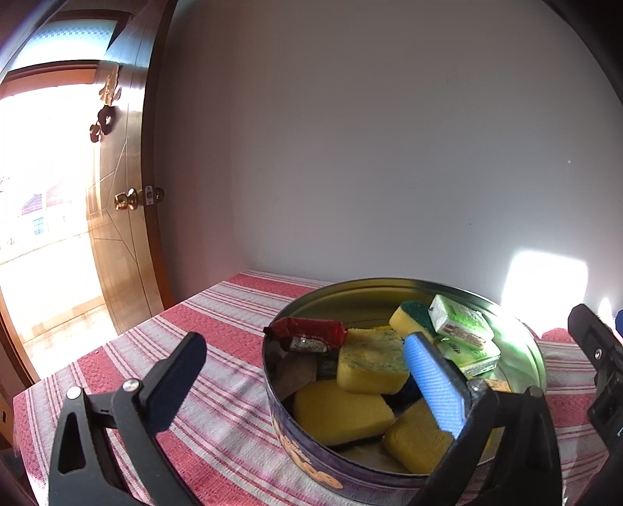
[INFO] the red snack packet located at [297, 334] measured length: 2.6 inches
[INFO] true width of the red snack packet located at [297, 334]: 1.1 inches
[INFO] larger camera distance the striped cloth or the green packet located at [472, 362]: the green packet
